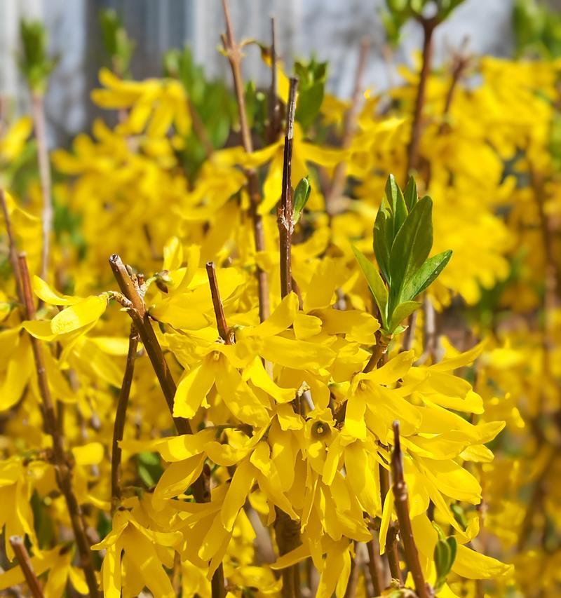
Query: What distance is the leaf pair at (402, 253) from the camera at? Tell me briefly.
Result: 271 mm from the camera.
Query: Is the gap between the camera and the green leaf at (410, 247) smaller than 170 mm?
Result: Nope
Query: I'd like the distance from the camera to the yellow petal at (78, 315). Tell me briefly.
Result: 271 mm, roughly.
Query: How far is it from the point at (299, 458) over to the brown branch at (287, 199)? Answer in a sentence.
Result: The distance is about 68 mm.
Query: is the camera less than 600 mm away from the brown branch at (287, 199)
Result: Yep
Query: How far is the point at (203, 513) located from the leaf pair at (402, 253)? Answer in a sentence.
Result: My estimate is 85 mm.
Query: I'm checking: the point at (299, 458) further than 200 mm from the camera?
Result: Yep
